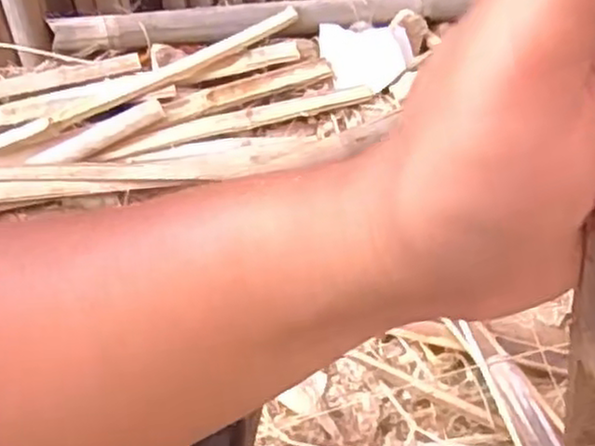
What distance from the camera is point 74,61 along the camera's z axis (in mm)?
990

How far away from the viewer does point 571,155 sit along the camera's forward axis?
0.499 ft

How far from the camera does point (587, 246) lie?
0.673 ft

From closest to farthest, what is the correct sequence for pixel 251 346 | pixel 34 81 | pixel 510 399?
pixel 251 346 → pixel 510 399 → pixel 34 81

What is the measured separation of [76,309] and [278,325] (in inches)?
2.67

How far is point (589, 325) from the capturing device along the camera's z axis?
22.2cm

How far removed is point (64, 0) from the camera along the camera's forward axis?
3.316 ft

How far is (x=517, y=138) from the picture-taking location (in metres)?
0.143

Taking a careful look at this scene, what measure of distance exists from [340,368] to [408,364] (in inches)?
3.01

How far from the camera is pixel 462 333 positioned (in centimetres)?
79.9

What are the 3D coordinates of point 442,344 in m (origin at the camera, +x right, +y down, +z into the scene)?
(0.160, 0.134, 0.803)

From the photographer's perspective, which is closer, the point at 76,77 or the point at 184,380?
the point at 184,380

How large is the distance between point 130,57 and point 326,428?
557 millimetres

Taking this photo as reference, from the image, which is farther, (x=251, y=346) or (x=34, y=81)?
(x=34, y=81)

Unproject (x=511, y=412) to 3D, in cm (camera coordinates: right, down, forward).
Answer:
(21.9, 19.4, 74.4)

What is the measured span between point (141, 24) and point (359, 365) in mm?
544

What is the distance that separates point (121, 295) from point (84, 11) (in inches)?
36.05

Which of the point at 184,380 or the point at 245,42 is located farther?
the point at 245,42

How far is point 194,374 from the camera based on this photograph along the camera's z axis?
8.80 inches

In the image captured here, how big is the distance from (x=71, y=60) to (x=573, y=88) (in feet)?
3.078

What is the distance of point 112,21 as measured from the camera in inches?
39.07

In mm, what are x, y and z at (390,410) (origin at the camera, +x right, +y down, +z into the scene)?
(101, 203, 784)

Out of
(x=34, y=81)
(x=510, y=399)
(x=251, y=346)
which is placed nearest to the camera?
(x=251, y=346)
